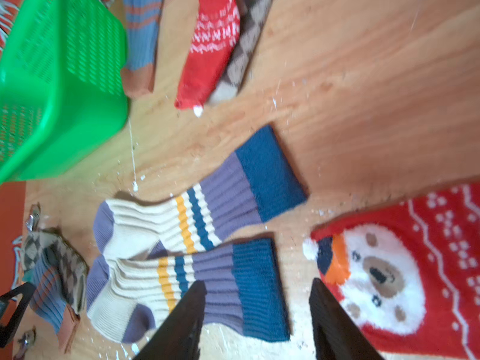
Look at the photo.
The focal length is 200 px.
Operator: What distance is the red sock at <217, 30> from the robot's fingertips? I need it in cm. A rough figure will do. Reply in plain English.
Robot: Around 24 cm, I'd say.
Operator: Suppose you drive the end effector forward by 14 cm. Would you still come up short of the striped sock at <253, 188>? Answer yes or no.
Robot: No
